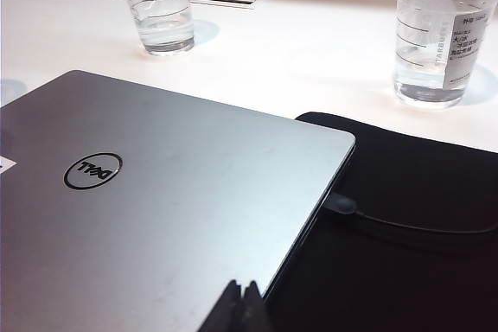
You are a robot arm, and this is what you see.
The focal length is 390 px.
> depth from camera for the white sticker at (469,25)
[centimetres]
31.4 cm
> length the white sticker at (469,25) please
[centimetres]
6.9 cm
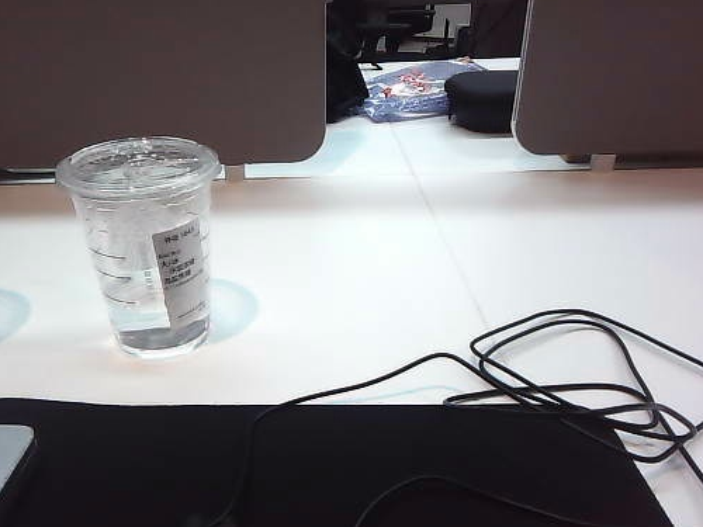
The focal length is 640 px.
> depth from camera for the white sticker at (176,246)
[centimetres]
38.0 cm
